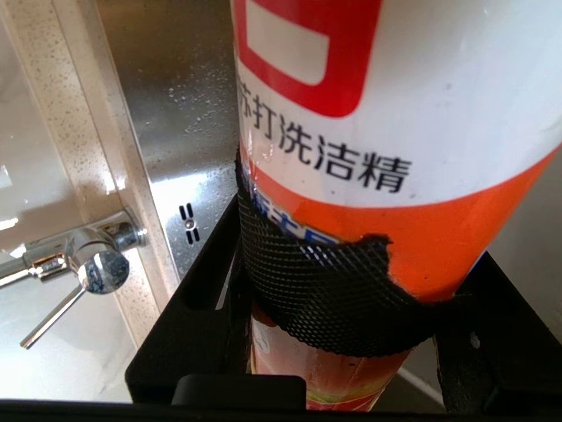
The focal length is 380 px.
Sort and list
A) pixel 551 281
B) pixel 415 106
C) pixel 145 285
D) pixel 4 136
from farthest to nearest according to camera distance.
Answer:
pixel 145 285, pixel 4 136, pixel 551 281, pixel 415 106

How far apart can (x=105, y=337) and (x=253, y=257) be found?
1.703 feet

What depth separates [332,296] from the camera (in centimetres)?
7.8

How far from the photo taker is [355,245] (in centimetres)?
6.8

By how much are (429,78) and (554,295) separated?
0.351m

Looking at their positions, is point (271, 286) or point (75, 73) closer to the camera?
point (271, 286)

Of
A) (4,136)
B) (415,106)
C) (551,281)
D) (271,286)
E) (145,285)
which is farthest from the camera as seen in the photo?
(145,285)

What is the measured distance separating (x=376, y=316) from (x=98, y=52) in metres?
0.365

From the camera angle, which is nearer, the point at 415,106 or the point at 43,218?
the point at 415,106

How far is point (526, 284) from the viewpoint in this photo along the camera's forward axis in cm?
32.6

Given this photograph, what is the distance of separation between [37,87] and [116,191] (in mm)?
136

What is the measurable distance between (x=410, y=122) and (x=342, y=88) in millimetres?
10

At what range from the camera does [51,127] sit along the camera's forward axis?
424mm

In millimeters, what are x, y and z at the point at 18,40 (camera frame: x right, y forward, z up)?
(-260, 389, 169)

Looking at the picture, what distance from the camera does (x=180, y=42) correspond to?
1.268ft

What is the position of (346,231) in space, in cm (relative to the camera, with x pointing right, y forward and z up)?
(1.2, 6.7, -0.4)

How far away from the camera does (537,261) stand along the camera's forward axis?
31.2cm

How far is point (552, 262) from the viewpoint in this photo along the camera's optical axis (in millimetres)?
303

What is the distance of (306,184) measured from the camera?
64 millimetres

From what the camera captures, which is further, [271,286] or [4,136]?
[4,136]

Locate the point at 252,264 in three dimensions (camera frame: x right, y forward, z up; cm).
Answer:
(-0.6, 9.0, -1.3)

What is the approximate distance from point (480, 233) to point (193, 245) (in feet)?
1.355

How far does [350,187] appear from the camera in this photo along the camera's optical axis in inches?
2.38
